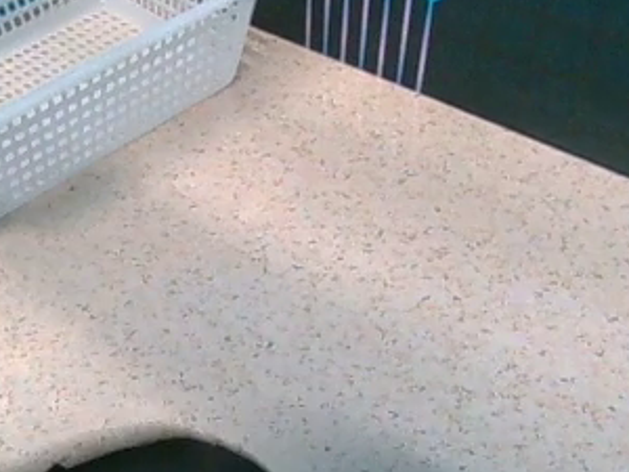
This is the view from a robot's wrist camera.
What distance is pixel <437, 198> from the camera at in mm? Number only. Answer: 593
What distance is pixel <351, 301> from the camera at in mm? Number only. Answer: 525
What distance is pixel <89, 154> from the camera at in mm? Number only. Answer: 599
What distance is pixel <403, 401> from the camera at in mm? Number only. Answer: 471
What distance is pixel <105, 177> from the camera at in mm? Number only. Answer: 610
What distance is pixel <602, 49> from the camera at in mm? Number only. Answer: 572
